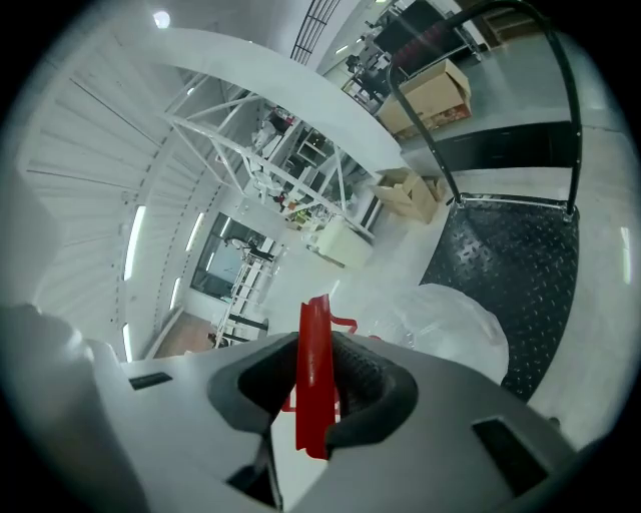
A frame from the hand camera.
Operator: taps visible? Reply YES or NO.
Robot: NO.
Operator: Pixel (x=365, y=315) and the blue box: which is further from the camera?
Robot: Not in the image.
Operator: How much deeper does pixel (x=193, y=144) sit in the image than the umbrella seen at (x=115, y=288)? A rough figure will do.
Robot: No umbrella visible.
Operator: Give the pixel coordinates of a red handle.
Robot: (x=313, y=371)
